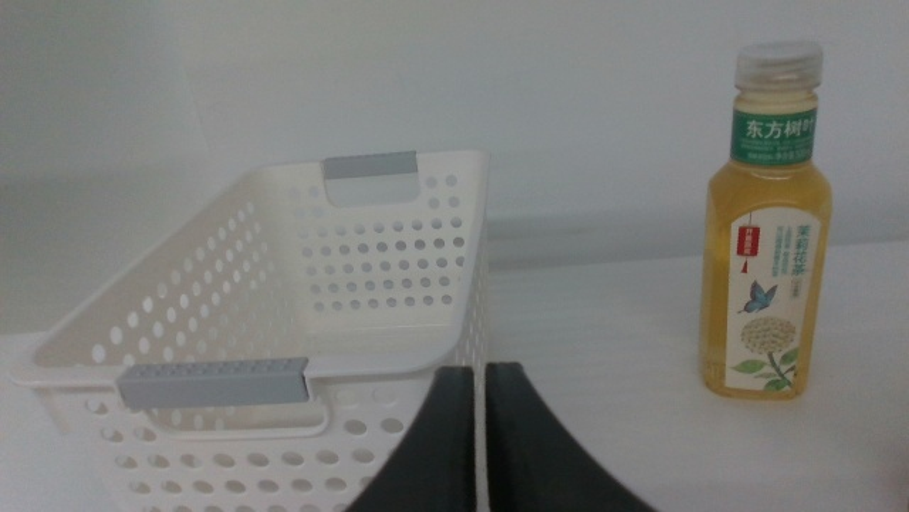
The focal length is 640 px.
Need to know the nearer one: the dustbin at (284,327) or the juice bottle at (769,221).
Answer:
The juice bottle.
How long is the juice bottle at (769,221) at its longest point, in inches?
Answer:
7.9 in.
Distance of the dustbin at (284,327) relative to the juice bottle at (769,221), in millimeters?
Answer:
344 mm.
